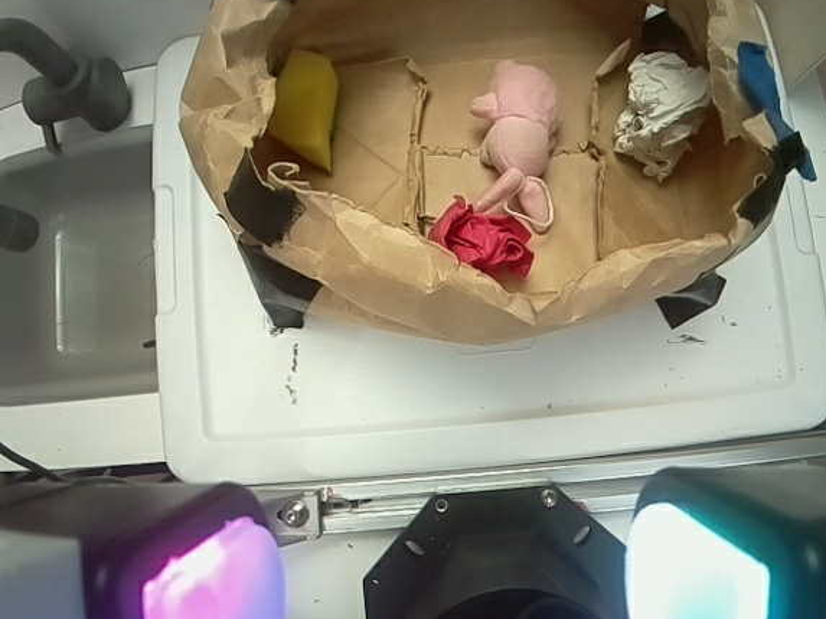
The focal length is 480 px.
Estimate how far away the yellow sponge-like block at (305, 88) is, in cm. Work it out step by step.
Physical size: about 5.9 cm
Opposite edges: (299, 155), (309, 51)
Size in the image = sqrt((309 - 299)^2 + (155 - 51)^2) = 104 px
Depth = focal length * physical size / size in the image = 480 * 5.9 / 104 = 27.2 cm
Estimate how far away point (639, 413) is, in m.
0.27
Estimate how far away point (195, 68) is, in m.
0.19
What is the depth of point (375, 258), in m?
0.16
